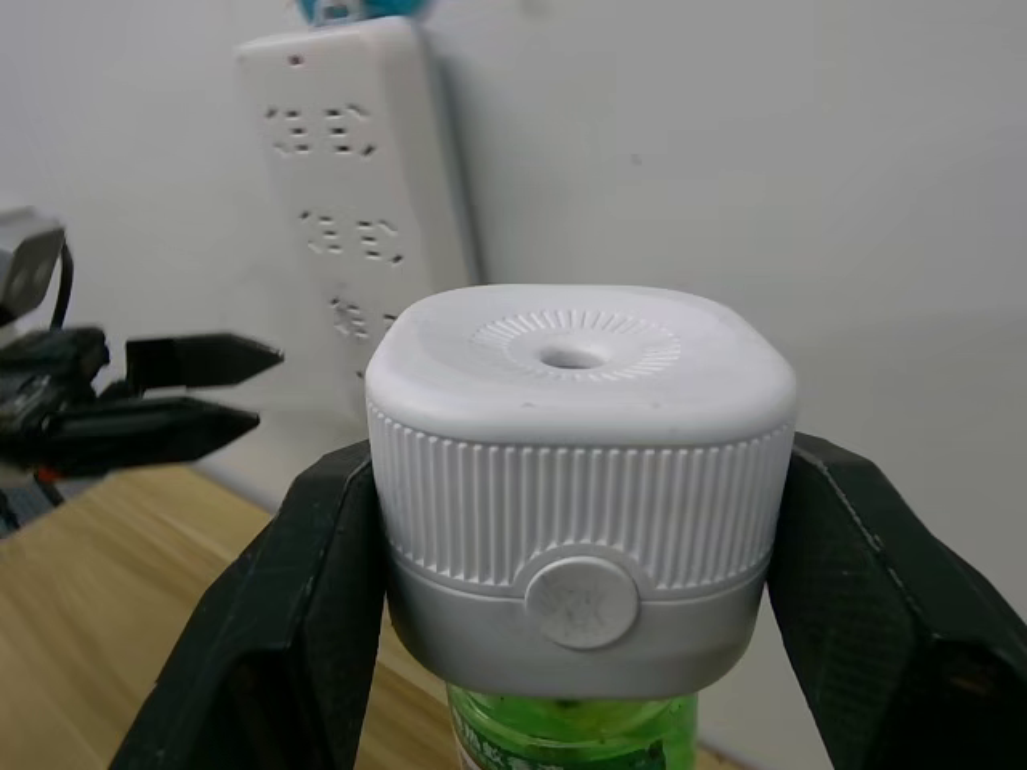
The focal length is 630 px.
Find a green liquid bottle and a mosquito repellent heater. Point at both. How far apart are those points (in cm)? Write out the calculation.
Green liquid bottle: at (565, 730), depth ≈ 8.3 cm
Mosquito repellent heater: at (581, 466), depth ≈ 6.7 cm
Difference across the image ≈ 3.7 cm
Depth difference = 8.3 - 6.7 = 1.6 cm
Total distance = sqrt(difference across the image^2 + depth difference^2) = sqrt(3.7^2 + 1.6^2) = 4.0 cm
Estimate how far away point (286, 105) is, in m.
0.219
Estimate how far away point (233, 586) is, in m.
0.062
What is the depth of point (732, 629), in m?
0.078
